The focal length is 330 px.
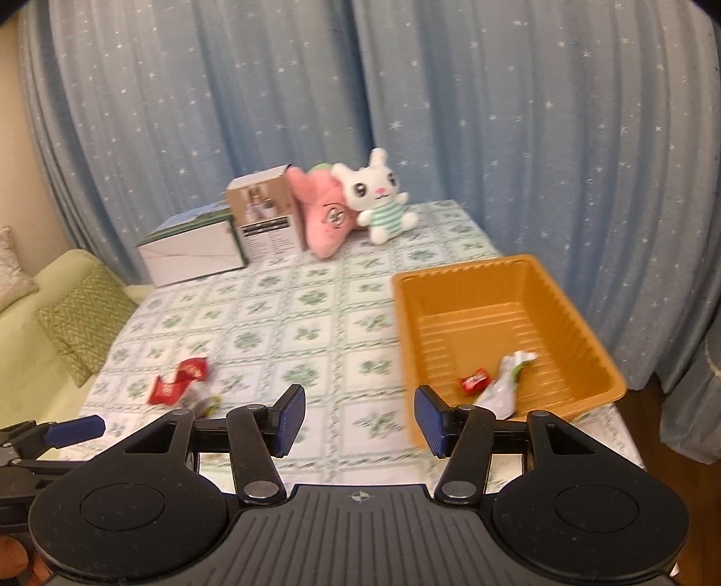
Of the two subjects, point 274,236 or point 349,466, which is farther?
point 274,236

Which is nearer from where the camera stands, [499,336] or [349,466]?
[349,466]

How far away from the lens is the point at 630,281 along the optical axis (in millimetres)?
863

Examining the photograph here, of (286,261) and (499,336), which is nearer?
(499,336)

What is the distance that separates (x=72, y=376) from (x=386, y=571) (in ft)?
5.156

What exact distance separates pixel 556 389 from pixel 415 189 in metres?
0.649

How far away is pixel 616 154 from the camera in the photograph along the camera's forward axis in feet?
2.146

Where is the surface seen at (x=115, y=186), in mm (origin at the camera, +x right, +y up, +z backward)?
(-1026, 531, -1077)

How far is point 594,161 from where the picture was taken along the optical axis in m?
0.688

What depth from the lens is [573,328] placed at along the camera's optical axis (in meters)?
0.329

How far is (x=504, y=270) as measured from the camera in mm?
453

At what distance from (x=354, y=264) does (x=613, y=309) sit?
3.202 ft

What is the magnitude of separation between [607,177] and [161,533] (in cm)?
107.7

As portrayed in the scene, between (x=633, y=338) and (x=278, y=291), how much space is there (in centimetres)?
120.2

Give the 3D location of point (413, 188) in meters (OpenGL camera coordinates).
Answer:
(0.142, 0.323, -0.830)

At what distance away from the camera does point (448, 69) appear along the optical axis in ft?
2.164

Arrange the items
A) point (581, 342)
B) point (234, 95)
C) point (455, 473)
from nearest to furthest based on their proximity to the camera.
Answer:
point (455, 473)
point (581, 342)
point (234, 95)

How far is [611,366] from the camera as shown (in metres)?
0.264

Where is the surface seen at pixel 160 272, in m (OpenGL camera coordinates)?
(-0.490, 0.100, -0.728)

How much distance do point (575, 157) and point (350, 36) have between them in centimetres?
65.0

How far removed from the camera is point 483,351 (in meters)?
0.412

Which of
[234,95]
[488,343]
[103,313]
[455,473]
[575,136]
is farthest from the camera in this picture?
[103,313]

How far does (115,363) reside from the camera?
0.538 m
